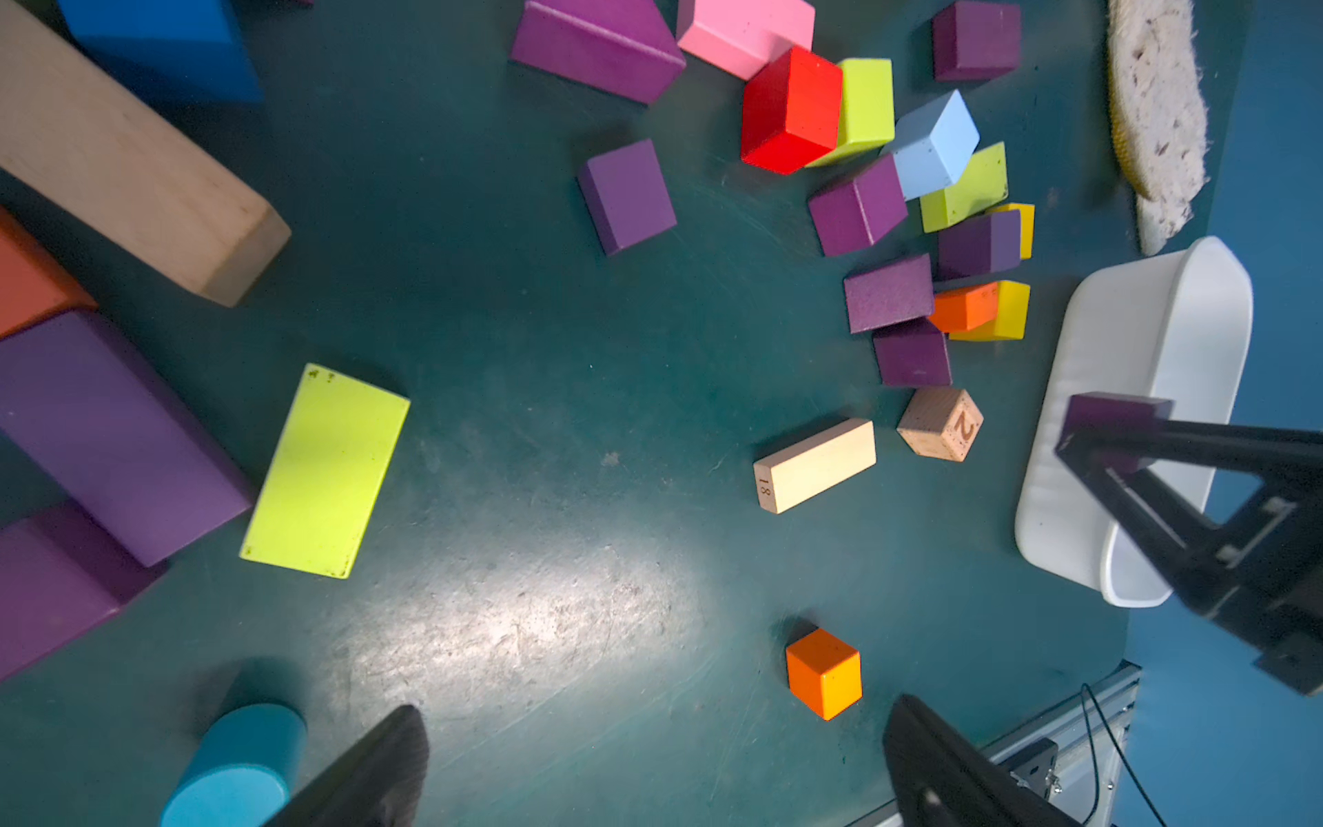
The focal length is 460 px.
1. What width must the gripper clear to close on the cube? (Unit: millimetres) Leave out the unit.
31
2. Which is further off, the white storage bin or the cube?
white storage bin
